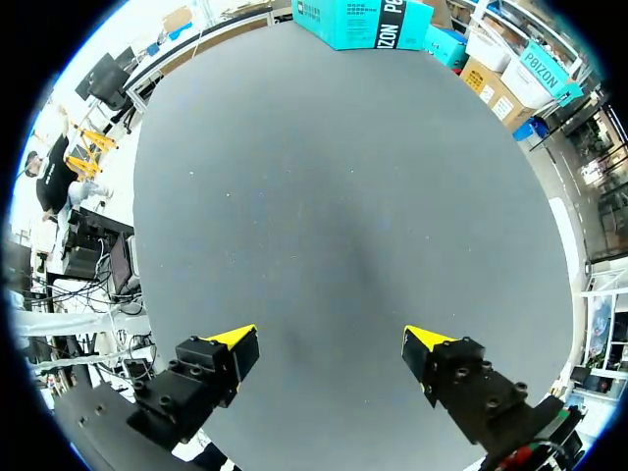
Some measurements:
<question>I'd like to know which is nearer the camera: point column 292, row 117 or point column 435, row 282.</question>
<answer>Point column 435, row 282</answer>
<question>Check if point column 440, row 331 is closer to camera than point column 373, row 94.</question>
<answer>Yes</answer>
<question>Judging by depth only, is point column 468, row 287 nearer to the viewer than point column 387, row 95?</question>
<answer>Yes</answer>
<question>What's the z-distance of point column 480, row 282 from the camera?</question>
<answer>0.194 metres</answer>
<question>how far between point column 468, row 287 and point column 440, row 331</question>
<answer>0.060 metres</answer>
